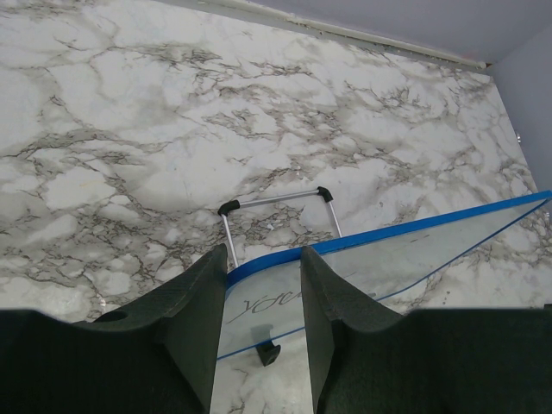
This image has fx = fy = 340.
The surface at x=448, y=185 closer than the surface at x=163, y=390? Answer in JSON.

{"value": false}

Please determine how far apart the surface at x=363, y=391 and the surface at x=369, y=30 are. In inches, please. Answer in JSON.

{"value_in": 26.7}

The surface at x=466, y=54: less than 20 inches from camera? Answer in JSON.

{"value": false}

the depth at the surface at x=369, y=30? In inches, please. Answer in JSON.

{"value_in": 24.0}

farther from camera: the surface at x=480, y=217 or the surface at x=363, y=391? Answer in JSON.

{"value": "surface at x=480, y=217"}

